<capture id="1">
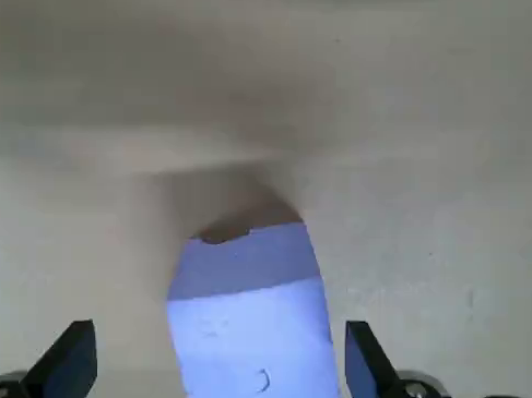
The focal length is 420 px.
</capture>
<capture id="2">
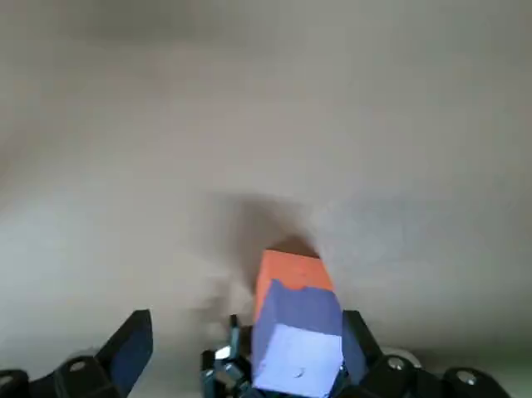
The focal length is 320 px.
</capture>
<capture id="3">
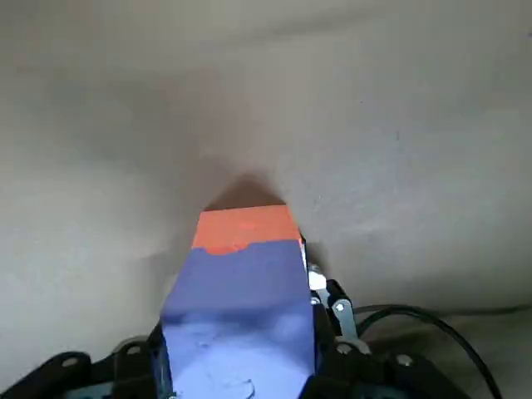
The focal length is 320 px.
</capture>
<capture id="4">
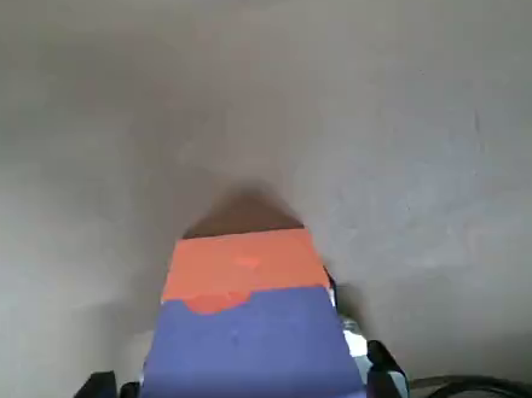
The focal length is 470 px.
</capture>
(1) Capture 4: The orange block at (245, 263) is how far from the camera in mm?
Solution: The orange block at (245, 263) appears at a camera distance of 190 millimetres.
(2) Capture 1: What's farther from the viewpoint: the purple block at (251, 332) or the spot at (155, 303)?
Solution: Out of the purple block at (251, 332) and the spot at (155, 303), the one further from the camera is the spot at (155, 303).
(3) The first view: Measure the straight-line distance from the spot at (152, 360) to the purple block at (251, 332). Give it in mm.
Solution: The estimated distance from the purple block at (251, 332) to the spot at (152, 360) is 108 millimetres.
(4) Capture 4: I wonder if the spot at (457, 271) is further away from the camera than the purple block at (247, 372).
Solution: Yes
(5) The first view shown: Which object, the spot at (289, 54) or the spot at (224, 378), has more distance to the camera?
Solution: Depth comparison of the spot at (289, 54) and the spot at (224, 378): the farther is the spot at (289, 54).
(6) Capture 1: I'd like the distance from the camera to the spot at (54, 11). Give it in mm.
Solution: From where the picture was taken, the spot at (54, 11) is about 176 millimetres away.
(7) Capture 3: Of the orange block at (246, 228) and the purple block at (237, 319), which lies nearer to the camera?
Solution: Of the orange block at (246, 228) and the purple block at (237, 319), the shallower in depth is the purple block.
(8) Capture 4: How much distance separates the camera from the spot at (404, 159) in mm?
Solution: The spot at (404, 159) lies at roughly 219 millimetres from the camera.
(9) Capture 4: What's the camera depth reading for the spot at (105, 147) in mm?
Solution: The z-distance from the camera to the spot at (105, 147) is 212 millimetres.
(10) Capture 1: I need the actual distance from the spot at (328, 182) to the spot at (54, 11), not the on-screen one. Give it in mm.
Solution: As the crow flies, the spot at (328, 182) to the spot at (54, 11) is 146 millimetres.
